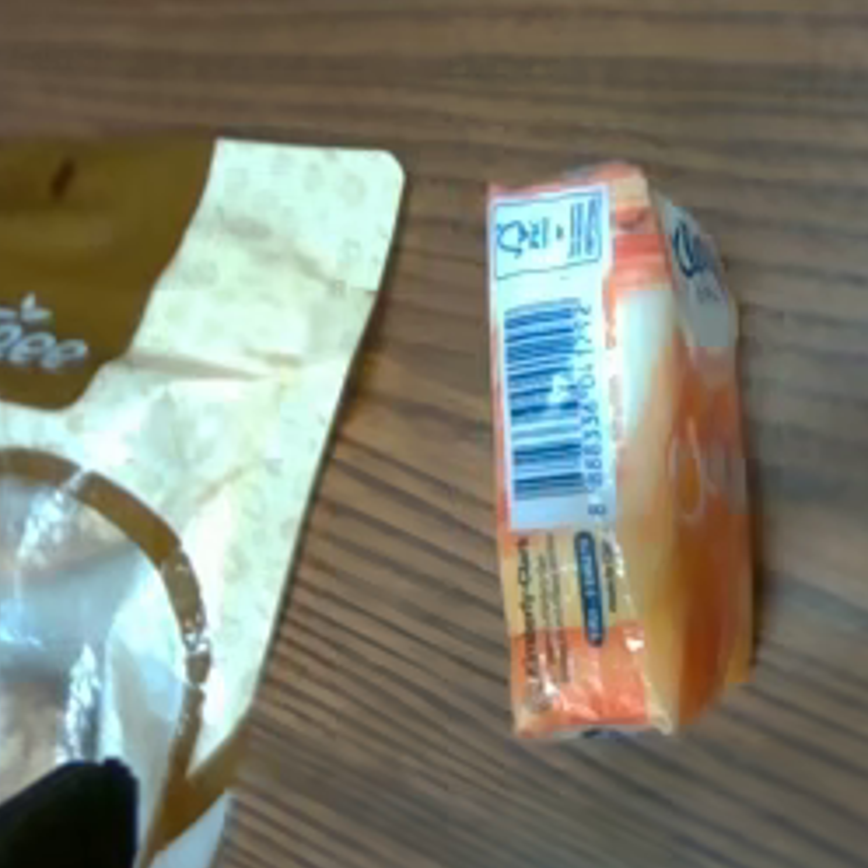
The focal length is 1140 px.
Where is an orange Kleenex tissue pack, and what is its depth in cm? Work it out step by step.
Location: (624, 533)
Edges: (602, 166), (636, 728)
Size in pixels = √((636 - 602)² + (728 - 166)²) = 563 px
True size ≈ 7.3 cm
Depth = focal length · true size / size in pixels = 1140 · 7.3 / 563 = 14.8 cm
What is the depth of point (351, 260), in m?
0.215
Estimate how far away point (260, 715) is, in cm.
21.8
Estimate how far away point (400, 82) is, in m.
0.223
